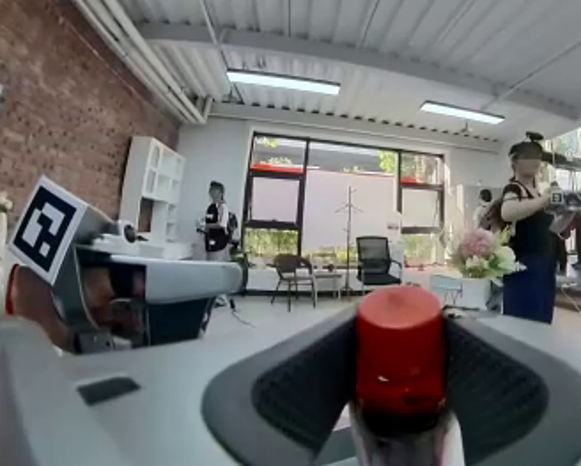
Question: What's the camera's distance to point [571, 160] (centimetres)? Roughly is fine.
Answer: ~337 centimetres.

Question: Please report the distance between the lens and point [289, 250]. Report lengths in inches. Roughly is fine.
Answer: ~186 inches.

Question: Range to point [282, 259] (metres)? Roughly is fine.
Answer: ~4.09 metres.

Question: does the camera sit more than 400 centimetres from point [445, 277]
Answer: No.

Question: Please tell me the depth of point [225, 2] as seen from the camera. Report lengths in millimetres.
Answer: ~1990 millimetres.

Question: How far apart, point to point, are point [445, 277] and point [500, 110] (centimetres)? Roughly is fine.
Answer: ~298 centimetres.

